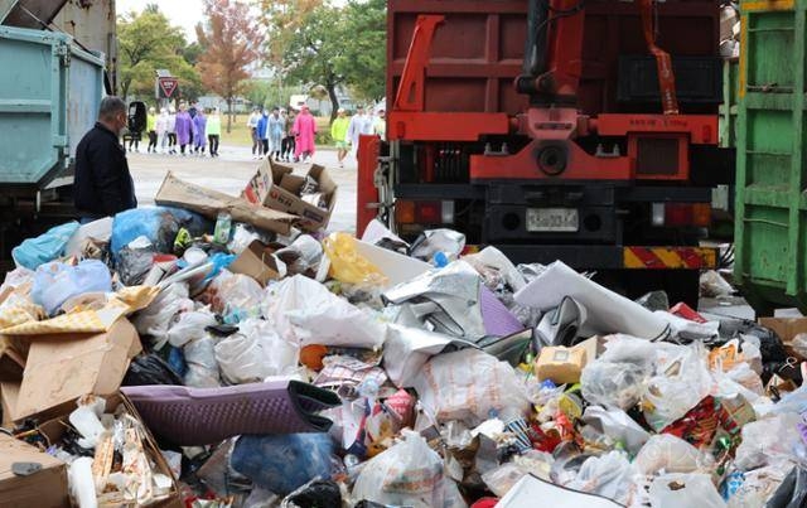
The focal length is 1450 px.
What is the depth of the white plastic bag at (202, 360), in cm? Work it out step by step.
Edges: (206, 332), (205, 388)
True span ≈ 21.8 cm
Apparent span = √((206 − 205)² + (388 − 332)²) = 56 px
Depth = focal length × true span / apparent span = 1450 × 21.8 / 56 = 564.5 cm
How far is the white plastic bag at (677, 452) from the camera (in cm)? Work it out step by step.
Edges: (633, 462), (710, 457)
True span ≈ 26.0 cm
Apparent span = √((710 − 633)² + (462 − 457)²) = 77 px
Depth = focal length × true span / apparent span = 1450 × 26.0 / 77 = 489.6 cm
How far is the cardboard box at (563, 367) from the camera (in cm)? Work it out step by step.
Edges: (534, 365), (584, 365)
True span ≈ 19.6 cm
Apparent span = 584 − 534 = 50 px
Depth = focal length × true span / apparent span = 1450 × 19.6 / 50 = 568.4 cm
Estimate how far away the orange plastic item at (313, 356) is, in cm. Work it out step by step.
Edges: (299, 354), (327, 354)
True span ≈ 11.2 cm
Apparent span = 327 − 299 = 28 px
Depth = focal length × true span / apparent span = 1450 × 11.2 / 28 = 580.0 cm
